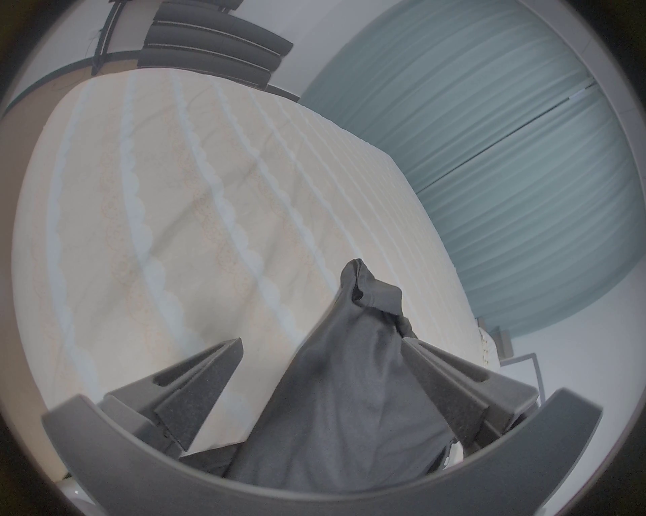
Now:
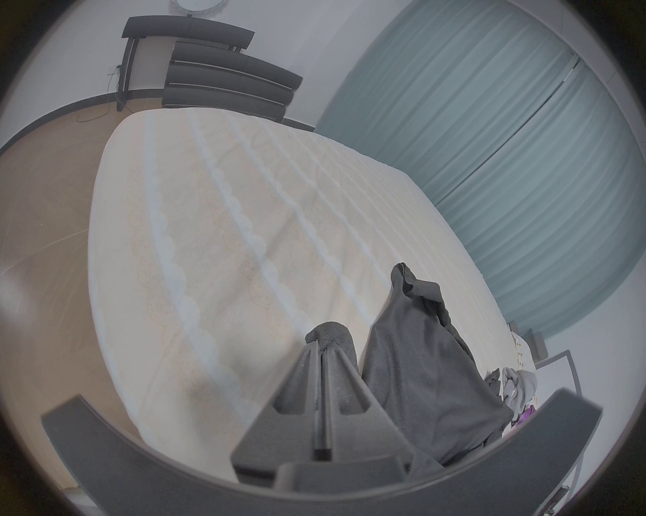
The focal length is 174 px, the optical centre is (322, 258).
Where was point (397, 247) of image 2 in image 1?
[357, 237]
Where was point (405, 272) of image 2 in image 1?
[360, 272]
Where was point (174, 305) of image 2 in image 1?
[59, 316]
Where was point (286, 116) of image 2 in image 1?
[270, 83]
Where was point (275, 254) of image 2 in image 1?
[166, 250]
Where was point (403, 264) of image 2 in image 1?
[359, 261]
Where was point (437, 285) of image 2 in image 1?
[398, 290]
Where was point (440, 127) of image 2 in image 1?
[433, 112]
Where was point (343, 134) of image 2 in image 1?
[329, 108]
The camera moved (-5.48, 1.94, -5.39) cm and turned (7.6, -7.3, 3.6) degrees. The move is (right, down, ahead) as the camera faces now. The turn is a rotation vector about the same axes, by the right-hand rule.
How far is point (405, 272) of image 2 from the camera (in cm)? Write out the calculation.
In image 1: (360, 272)
Lens distortion: small
Corrected for the turn = (360, 272) rotated by (-7.6, 7.3, -3.6) degrees = (387, 293)
Shift in y = 293 − 272 = 21 px
Pixels from centre = 293 − 258 = 35 px
Depth = (focal length × move down − pixels from centre × move ahead) ÷ shift = (174 × 1.94 − 35 × (-5.39)) ÷ 21 = (337.56 − (-188.65)) ÷ 21 = 526.21 ÷ 21 = 25.1 cm
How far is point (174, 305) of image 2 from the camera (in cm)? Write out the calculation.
In image 1: (59, 316)
Lens distortion: too large to triangulate
Estimated depth ≈ 9.9 cm
